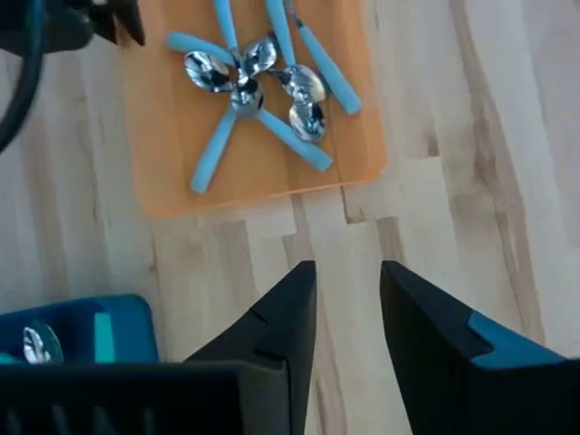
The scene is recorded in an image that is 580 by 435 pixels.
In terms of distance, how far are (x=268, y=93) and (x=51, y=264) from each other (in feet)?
0.85

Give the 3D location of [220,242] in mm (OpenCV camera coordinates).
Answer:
(-61, 22, 358)

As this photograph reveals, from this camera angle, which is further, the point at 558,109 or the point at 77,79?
the point at 77,79

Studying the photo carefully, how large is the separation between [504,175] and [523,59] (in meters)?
0.10

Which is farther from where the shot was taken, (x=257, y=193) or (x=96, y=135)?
(x=96, y=135)

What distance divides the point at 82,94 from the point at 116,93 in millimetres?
34

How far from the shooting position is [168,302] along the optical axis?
0.36 m

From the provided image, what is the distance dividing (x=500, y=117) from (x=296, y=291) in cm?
30.9

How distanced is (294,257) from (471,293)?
15.3cm

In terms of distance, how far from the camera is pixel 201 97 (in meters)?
0.36

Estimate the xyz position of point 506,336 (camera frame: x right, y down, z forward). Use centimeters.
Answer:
(3.7, 2.0, 6.4)

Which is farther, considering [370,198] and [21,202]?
[21,202]

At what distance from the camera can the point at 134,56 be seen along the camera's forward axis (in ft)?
1.24

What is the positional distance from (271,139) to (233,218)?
7.7cm

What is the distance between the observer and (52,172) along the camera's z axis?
15.31 inches

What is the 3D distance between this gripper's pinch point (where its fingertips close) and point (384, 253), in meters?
0.23

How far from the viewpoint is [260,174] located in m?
0.35

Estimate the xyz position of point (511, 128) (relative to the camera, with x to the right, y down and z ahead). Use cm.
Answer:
(18.6, -7.5, 31.6)

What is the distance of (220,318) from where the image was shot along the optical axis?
0.36 metres

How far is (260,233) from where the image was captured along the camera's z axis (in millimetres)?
352

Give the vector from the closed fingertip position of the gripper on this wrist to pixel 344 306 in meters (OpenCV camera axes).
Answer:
(0.029, 0.058, 0.230)

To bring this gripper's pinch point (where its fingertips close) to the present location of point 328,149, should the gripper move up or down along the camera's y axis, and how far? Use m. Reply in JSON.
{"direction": "up", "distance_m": 0.077}

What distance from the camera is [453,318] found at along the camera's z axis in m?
0.07

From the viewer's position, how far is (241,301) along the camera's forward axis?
354 millimetres

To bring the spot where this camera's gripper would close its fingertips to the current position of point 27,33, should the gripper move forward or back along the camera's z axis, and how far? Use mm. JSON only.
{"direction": "forward", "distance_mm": 96}
